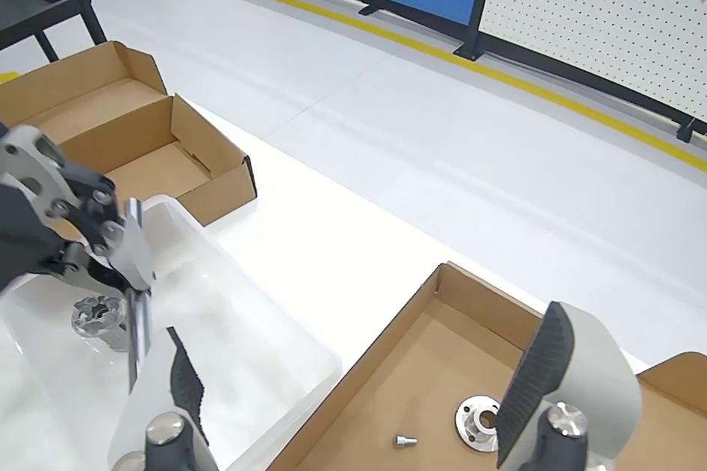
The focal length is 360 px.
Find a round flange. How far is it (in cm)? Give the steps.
Position in the image: (477, 420)
Edges: (475, 450), (477, 395)
Size in the image = √((477 − 475)² + (450 − 395)²) = 55 px
Actual size ≈ 5.1 cm
Distance from the camera = focal length × actual size / size in the image = 360 × 5.1 / 55 = 33.4 cm
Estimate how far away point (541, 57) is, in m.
1.454
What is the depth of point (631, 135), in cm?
133.9
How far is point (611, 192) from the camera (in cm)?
118.4
